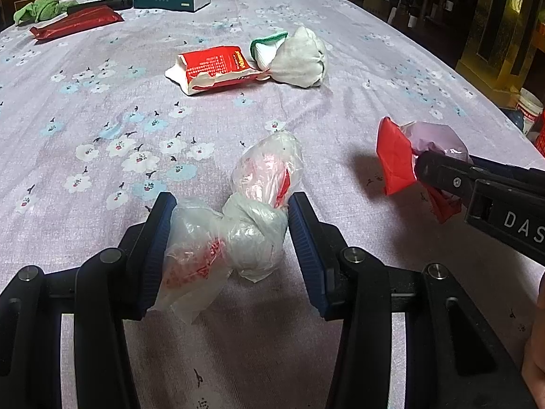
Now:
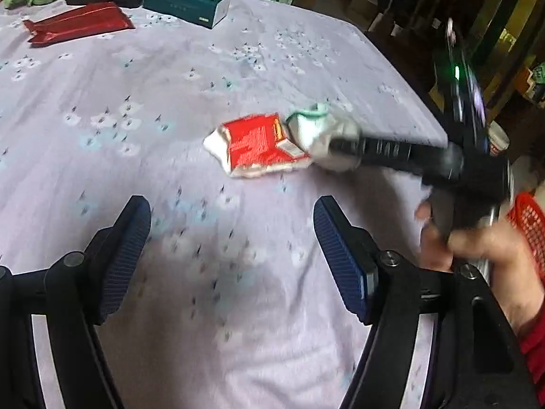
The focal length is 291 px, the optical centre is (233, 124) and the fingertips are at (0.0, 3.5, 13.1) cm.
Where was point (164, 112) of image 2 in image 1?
[136, 63]
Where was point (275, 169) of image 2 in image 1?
[228, 80]
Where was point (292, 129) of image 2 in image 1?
[255, 58]
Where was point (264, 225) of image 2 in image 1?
[215, 128]
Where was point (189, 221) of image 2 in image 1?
[139, 127]
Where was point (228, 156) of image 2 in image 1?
[186, 80]
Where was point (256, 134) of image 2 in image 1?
[215, 61]
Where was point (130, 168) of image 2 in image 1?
[97, 99]
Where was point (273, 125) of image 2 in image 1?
[234, 55]
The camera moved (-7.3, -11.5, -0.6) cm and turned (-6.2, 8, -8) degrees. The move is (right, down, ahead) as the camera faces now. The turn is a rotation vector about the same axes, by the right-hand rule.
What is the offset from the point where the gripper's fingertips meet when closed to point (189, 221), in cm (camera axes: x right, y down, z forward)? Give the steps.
In image 1: (139, 127)
Lens distortion: small
With the camera's turn undone = (139, 127) rotated by (6.2, -8, 8) degrees = (94, 78)
Parallax in y = 78 - 221 = -143 px
Pixels from centre = 78 - 124 = -46 px
Depth = (focal length · move down - pixels from centre · move ahead) / parallax = (291 · (-11.5) - (-46) · (-0.6)) / (-143) = (-3346.5 - 27.6) / (-143) = -3374.1 / (-143) = 23.6 cm
Right of the camera ≈ -3.8 cm
Down from the camera ≈ 8.3 cm
Offset = (right, down, depth) - fingertips = (-3.8, 8.3, 23.6) - (0.0, 3.5, 13.1) = (-3.8, 4.8, 10.5) cm
Between the fingers? no
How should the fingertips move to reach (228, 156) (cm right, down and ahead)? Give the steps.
In image 1: (186, 80)
Lens distortion: small
With the camera's turn undone = (186, 80) rotated by (6.2, -8, 8) degrees = (151, 36)
Parallax in y = 36 - 156 = -120 px
Pixels from centre = 36 - 124 = -88 px
Depth = (focal length · move down - pixels from centre · move ahead) / parallax = (291 · (-11.5) - (-88) · (-0.6)) / (-120) = (-3346.5 - 52.8) / (-120) = -3399.3 / (-120) = 28.3 cm
Right of the camera = (x - centre x) · depth / focal length = (228 - 233) · 28.3 / 291 = -0.5 cm
Down from the camera = (y - centre y) · depth / focal length = (156 - 124) · 28.3 / 291 = 3.1 cm
Offset = (right, down, depth) - fingertips = (-0.5, 3.1, 28.3) - (0.0, 3.5, 13.1) = (-0.5, -0.4, 15.2) cm
Between the fingers? no
